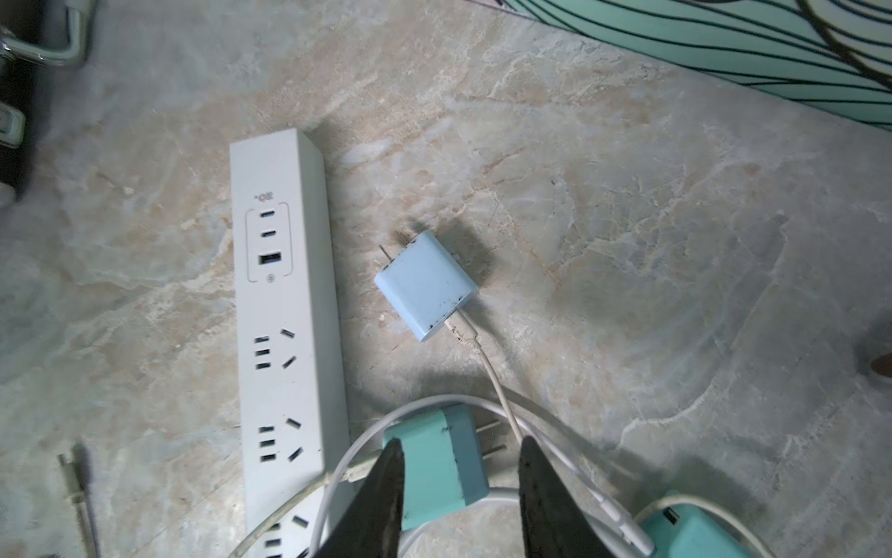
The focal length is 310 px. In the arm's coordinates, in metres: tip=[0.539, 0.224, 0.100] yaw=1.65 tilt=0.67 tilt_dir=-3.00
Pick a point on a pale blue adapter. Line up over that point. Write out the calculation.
Pale blue adapter: at (425, 285)
Going straight down, the gripper lands at: (462, 407)
Offset right in the image ≈ -0.019 m
Offset up in the image ≈ 0.060 m
Image right, in the arm's axes = (cos(yaw), sin(yaw)) = (cos(1.65), sin(1.65)) = (-0.079, 0.997)
Image up, in the arm's axes = (-sin(yaw), cos(yaw)) = (-0.997, -0.079)
Move = offset right * image right + offset up * image up = -0.019 * (-0.079, 0.997) + 0.060 * (-0.997, -0.079) = (-0.058, -0.024) m
Goal = tip + move = (0.539, 0.224) + (-0.058, -0.024) = (0.481, 0.200) m
Distance to move = sqrt((-0.058)^2 + (-0.024)^2) = 0.063 m
Already lined up (within 0.02 m)? 0.063 >= 0.02, so no
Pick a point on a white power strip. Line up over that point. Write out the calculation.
White power strip: at (295, 436)
Going straight down, the gripper lands at: (462, 407)
Offset right in the image ≈ -0.086 m
Offset up in the image ≈ -0.013 m
Image right, in the arm's axes = (cos(yaw), sin(yaw)) = (cos(1.65), sin(1.65)) = (-0.079, 0.997)
Image up, in the arm's axes = (-sin(yaw), cos(yaw)) = (-0.997, -0.079)
Move = offset right * image right + offset up * image up = -0.086 * (-0.079, 0.997) + (-0.013) * (-0.997, -0.079) = (0.020, -0.085) m
Goal = tip + move = (0.539, 0.224) + (0.020, -0.085) = (0.559, 0.139) m
Distance to move = sqrt(0.020^2 + (-0.085)^2) = 0.087 m
Already lined up (within 0.02 m)? 0.087 >= 0.02, so no
